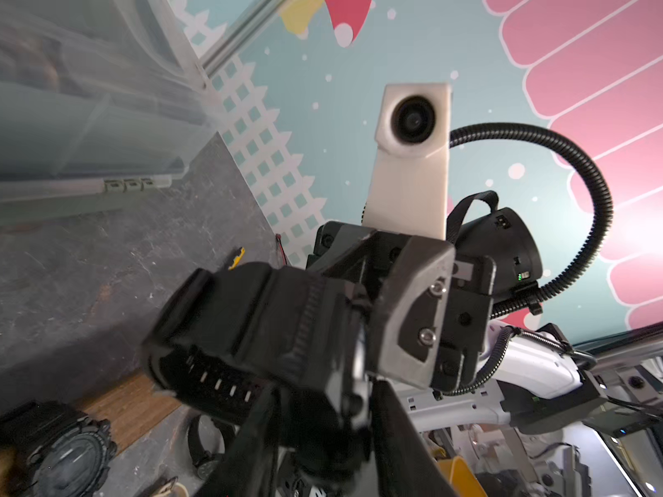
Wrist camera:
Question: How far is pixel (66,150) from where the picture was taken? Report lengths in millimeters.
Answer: 214

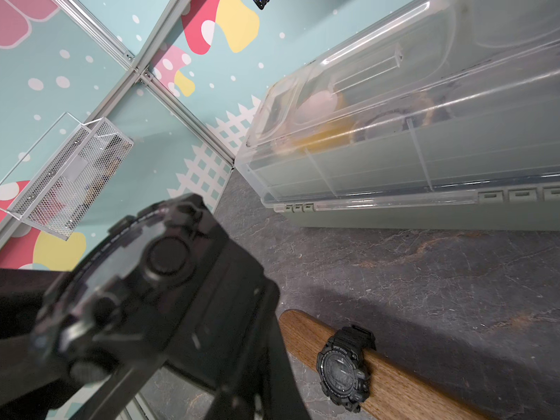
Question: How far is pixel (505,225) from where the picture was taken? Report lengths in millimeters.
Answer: 315

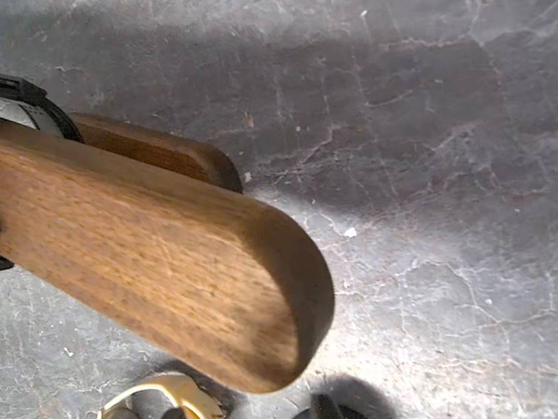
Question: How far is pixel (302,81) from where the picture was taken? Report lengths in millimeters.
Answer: 184

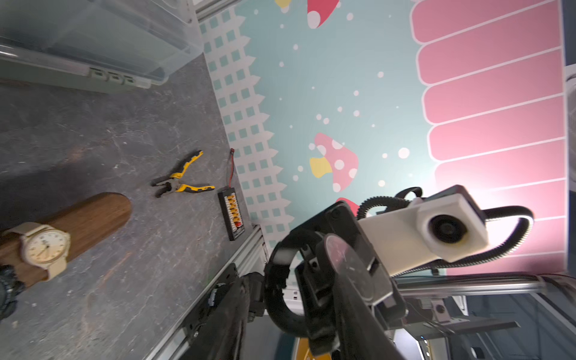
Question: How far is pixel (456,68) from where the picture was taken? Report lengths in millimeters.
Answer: 545

